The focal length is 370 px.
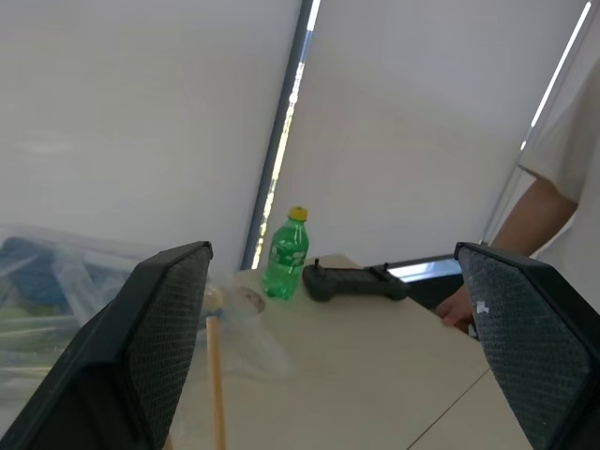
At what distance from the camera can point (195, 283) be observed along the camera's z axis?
0.302 ft

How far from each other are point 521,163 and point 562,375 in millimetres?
807

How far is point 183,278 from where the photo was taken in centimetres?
8.3

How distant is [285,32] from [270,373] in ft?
2.302

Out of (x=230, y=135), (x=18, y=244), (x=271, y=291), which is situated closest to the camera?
(x=18, y=244)

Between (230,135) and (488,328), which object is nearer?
(488,328)

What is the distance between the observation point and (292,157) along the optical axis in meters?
0.973

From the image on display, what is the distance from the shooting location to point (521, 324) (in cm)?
7.5

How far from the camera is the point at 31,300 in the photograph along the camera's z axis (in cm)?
37.8

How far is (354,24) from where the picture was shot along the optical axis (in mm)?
902

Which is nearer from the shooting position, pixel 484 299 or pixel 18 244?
pixel 484 299

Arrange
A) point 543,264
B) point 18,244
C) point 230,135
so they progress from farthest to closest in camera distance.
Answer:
point 230,135 → point 18,244 → point 543,264

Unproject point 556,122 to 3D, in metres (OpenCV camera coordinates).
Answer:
(0.475, -0.195, 0.683)

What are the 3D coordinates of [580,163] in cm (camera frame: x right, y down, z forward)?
(49.7, -11.3, 65.1)

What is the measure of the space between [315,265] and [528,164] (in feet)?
1.529

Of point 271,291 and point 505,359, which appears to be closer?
point 505,359

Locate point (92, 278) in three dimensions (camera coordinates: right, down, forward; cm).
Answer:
(-22.9, 5.7, 40.6)

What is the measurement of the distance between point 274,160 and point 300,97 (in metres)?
0.167

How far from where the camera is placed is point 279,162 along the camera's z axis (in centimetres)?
95.2

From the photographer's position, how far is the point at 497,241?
30.86 inches

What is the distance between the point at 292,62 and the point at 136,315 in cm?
87.1

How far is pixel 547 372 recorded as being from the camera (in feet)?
0.222

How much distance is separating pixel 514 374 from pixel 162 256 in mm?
81
